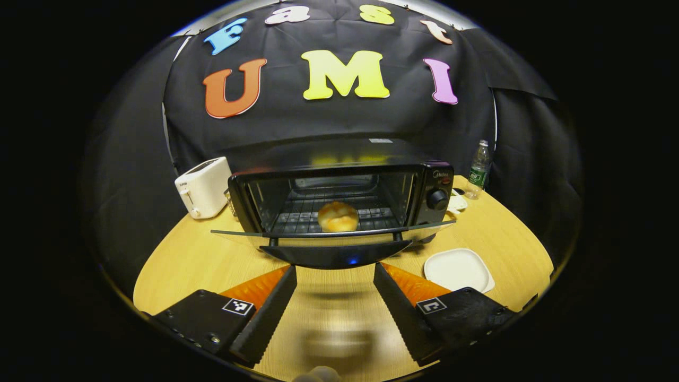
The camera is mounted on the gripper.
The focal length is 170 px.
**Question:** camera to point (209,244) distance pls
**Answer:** about 30.6 centimeters

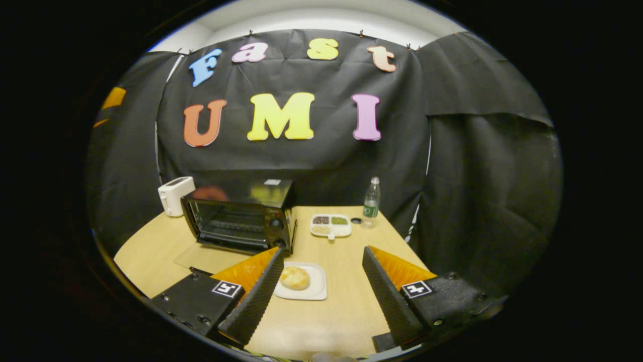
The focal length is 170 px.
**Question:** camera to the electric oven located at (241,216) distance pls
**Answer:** about 56.2 centimeters

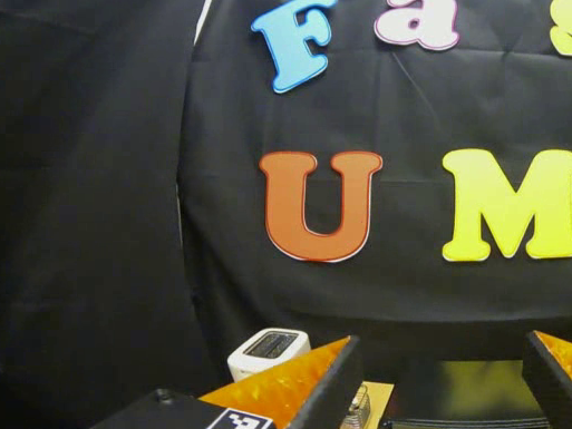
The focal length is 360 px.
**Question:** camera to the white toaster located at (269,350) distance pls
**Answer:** about 65.2 centimeters

